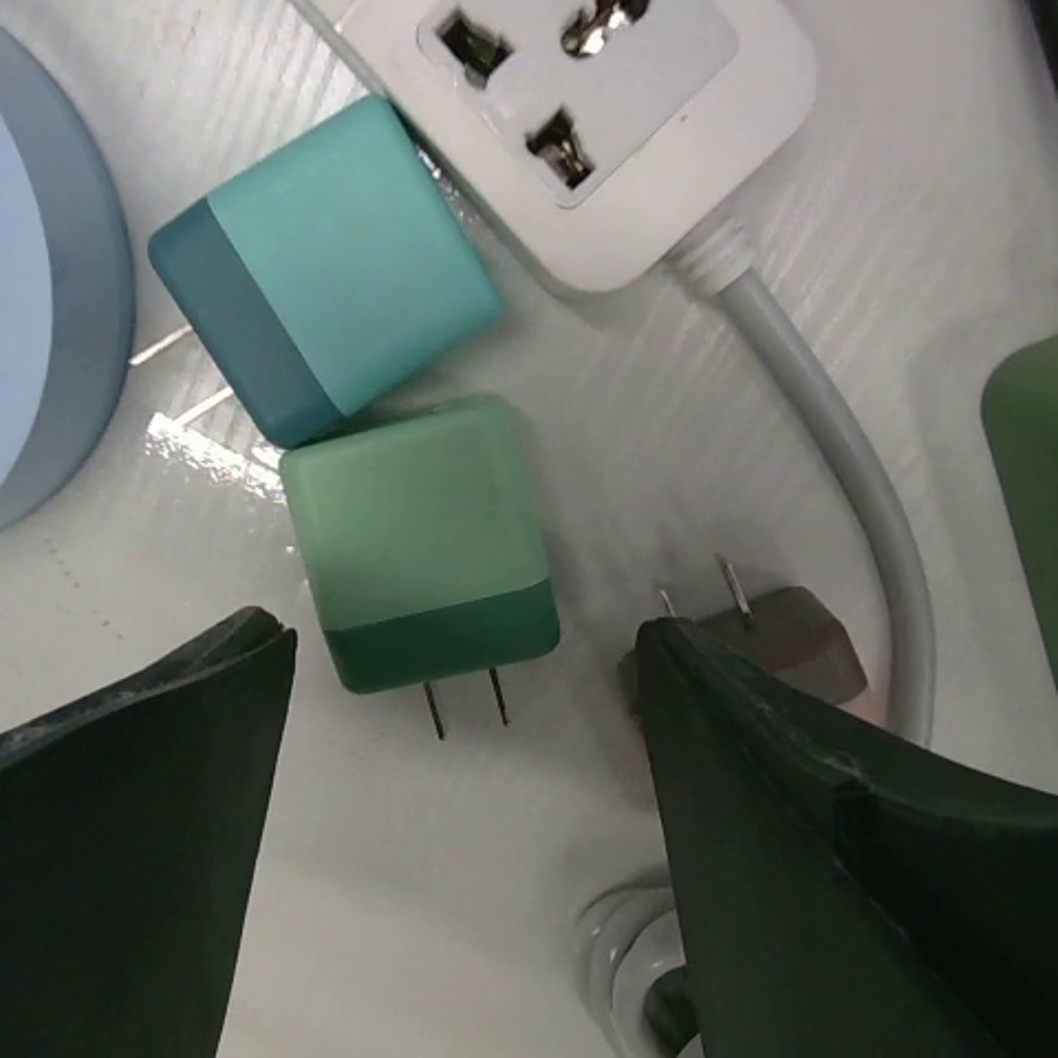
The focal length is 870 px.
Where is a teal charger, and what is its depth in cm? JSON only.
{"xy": [327, 274], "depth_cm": 13.6}
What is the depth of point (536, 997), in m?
0.201
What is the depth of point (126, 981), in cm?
8.2
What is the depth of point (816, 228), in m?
0.156
